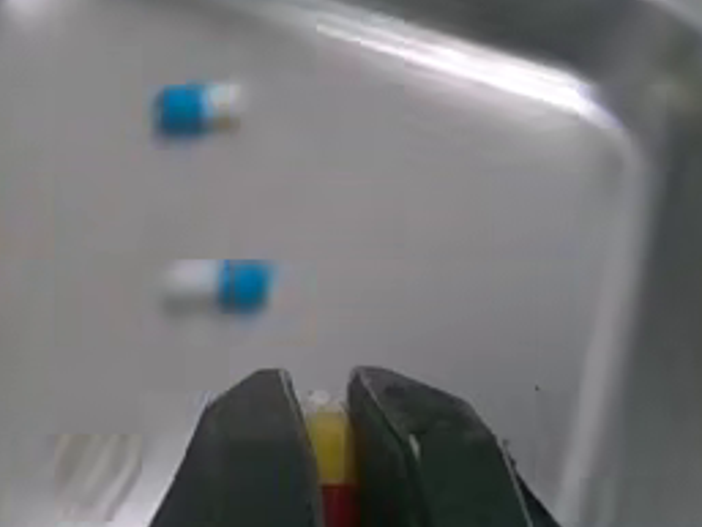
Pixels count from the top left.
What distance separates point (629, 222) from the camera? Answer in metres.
0.233 metres.
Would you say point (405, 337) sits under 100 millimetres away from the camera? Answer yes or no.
No.
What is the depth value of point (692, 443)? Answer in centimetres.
18.3 centimetres.
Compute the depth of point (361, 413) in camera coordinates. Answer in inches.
3.6 inches.
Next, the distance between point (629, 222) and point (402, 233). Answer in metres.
0.049 metres.
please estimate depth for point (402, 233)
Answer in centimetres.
22.4 centimetres.
